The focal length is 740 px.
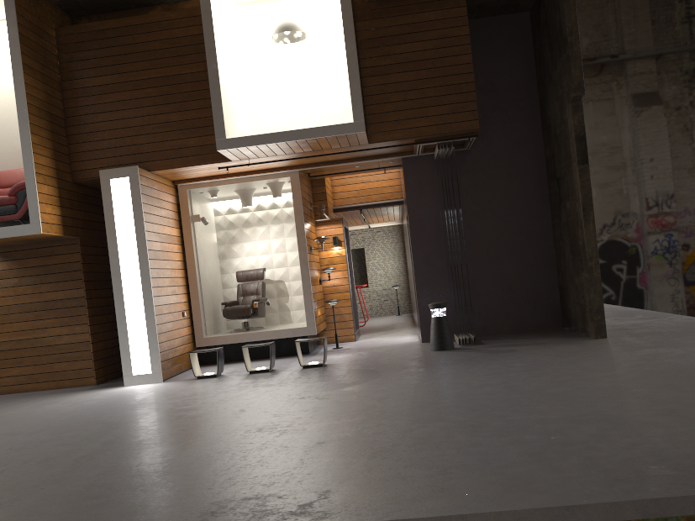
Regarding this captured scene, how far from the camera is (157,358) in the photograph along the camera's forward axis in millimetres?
10462

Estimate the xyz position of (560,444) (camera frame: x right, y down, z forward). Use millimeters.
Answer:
(1317, 1138, 4562)

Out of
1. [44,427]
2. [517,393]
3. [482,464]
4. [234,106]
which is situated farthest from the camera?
[234,106]

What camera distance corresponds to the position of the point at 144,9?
1178cm

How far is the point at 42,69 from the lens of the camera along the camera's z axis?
10.6 meters

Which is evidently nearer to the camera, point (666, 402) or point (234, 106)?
point (666, 402)

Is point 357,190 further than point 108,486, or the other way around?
point 357,190

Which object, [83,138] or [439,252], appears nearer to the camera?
[83,138]

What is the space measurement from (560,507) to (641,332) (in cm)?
738

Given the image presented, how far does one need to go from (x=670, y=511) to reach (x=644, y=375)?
3.55 meters

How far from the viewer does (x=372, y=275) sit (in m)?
21.6

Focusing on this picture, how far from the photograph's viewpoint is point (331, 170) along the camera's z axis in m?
12.9

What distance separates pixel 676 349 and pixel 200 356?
24.3 feet

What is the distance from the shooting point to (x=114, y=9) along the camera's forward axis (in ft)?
38.6

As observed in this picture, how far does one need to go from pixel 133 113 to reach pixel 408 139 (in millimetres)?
4072

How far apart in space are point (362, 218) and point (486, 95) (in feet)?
19.2

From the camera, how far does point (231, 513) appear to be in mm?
3872

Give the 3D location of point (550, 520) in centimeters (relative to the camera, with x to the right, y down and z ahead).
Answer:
(95, 121, 344)

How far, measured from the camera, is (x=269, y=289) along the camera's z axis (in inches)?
543

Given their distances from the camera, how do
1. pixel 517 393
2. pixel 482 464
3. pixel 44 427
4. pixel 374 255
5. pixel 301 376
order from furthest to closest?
pixel 374 255, pixel 301 376, pixel 44 427, pixel 517 393, pixel 482 464

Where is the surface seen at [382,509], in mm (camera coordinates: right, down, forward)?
(176, 1242, 3660)

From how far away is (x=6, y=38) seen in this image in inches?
442

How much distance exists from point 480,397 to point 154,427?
9.80 ft
